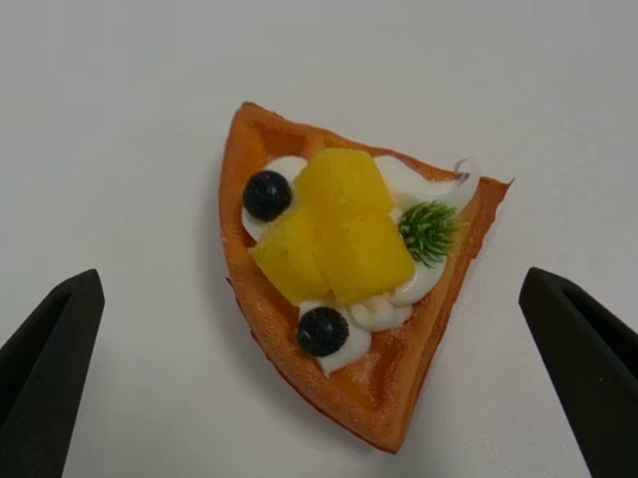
The true width of the small green spiky sprig at pixel (429, 231) is 1.6 cm.
In this image, the depth of the triangle bread at pixel (351, 270) is roughly 13.9 cm.
In this image, the depth of the small green spiky sprig at pixel (429, 231) is roughly 14.6 cm.
